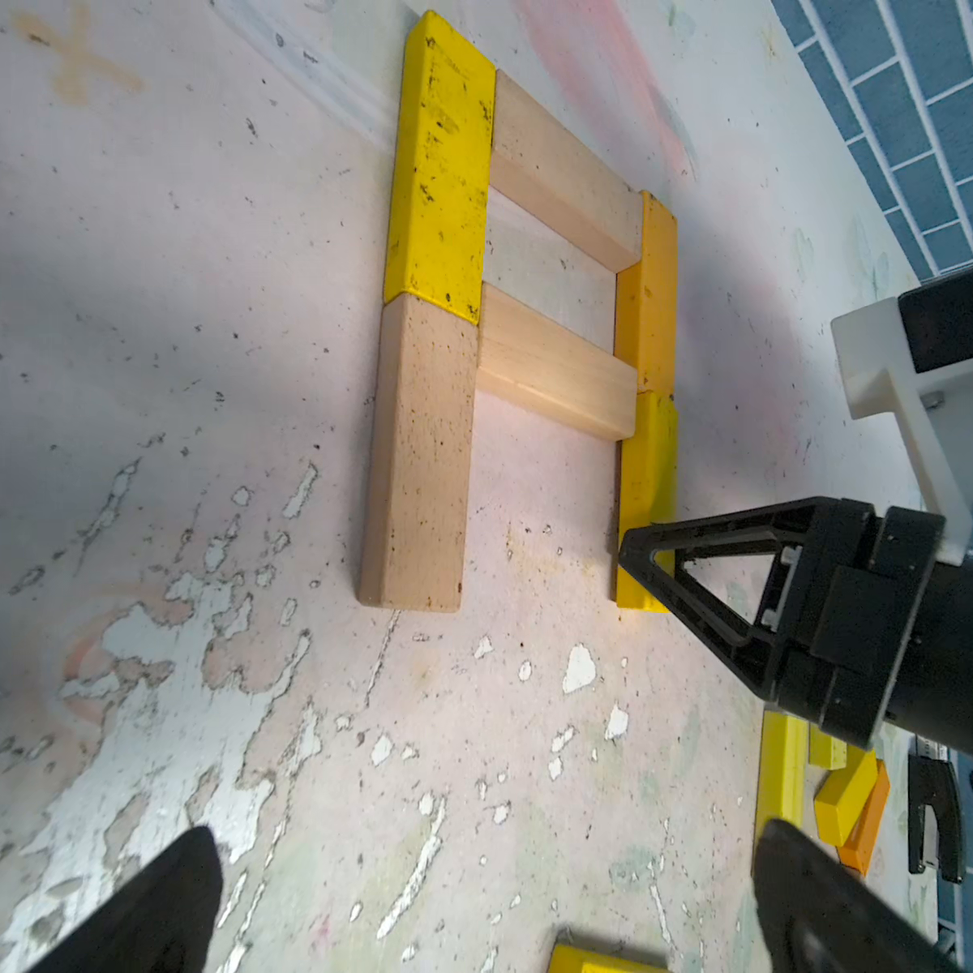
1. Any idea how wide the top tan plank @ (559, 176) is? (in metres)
approx. 0.038 m
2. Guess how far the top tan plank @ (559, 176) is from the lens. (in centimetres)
approx. 21.4 cm
